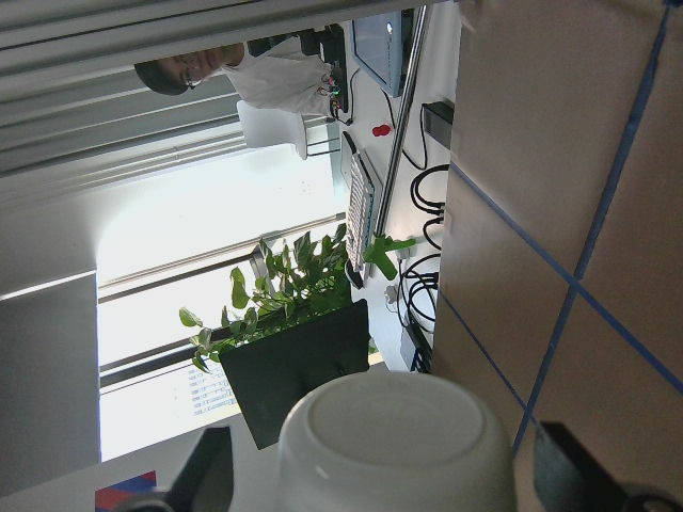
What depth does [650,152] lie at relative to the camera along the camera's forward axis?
0.356 meters

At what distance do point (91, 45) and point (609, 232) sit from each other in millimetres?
446

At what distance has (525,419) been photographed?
658 millimetres

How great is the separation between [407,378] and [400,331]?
3.963 ft

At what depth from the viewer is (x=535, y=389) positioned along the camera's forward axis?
0.609 meters

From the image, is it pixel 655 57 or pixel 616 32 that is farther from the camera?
pixel 616 32

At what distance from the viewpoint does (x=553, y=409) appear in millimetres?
583

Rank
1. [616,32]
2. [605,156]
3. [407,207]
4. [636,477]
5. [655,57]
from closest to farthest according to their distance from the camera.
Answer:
[655,57] → [616,32] → [605,156] → [636,477] → [407,207]

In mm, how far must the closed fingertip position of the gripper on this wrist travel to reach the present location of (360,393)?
39

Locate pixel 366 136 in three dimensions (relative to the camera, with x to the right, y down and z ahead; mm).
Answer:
(53, -278, 1150)

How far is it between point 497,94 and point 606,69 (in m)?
0.140

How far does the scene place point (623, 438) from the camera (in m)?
0.479

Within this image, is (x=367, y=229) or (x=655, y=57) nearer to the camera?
(x=655, y=57)

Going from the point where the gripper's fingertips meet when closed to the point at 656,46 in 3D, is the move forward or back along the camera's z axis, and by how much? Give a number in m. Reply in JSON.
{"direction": "forward", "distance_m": 0.166}

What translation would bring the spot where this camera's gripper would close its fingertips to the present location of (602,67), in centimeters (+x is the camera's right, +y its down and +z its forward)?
(18.3, -20.0, 21.3)

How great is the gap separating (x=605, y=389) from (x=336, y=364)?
0.713 metres

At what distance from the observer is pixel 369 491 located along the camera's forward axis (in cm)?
10.3

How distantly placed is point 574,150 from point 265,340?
0.703 m

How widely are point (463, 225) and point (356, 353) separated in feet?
1.841

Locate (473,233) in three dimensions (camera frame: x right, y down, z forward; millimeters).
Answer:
(166, -29, 637)

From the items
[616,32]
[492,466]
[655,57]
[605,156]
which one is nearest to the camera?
[492,466]

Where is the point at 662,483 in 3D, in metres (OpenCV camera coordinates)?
(0.289, 0.207, 0.446)

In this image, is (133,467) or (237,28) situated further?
(133,467)

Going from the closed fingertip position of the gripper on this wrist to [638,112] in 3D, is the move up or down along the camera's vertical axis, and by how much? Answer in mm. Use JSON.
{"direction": "up", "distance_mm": 161}

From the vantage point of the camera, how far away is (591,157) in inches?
16.14

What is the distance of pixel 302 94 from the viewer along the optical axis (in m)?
1.553

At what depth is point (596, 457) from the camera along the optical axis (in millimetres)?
533
